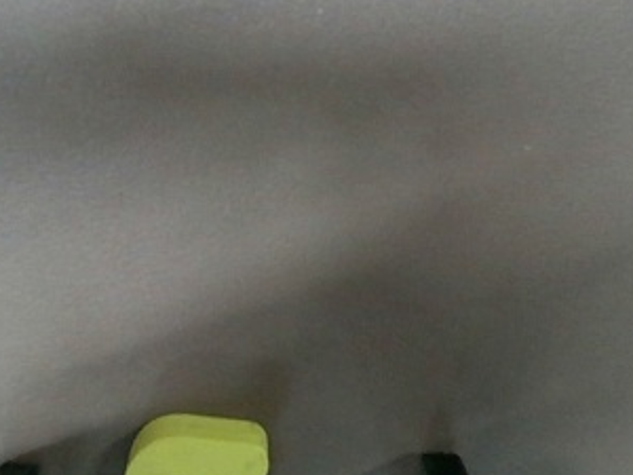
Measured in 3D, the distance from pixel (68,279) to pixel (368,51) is 6.2 cm.
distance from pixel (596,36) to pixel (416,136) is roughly 3.3 cm
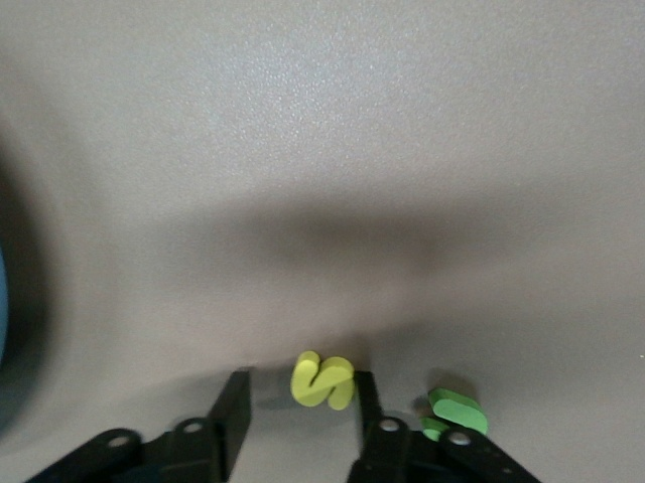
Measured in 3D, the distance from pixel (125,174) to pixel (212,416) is 9.1 cm.
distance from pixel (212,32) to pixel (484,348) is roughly 15.2 cm
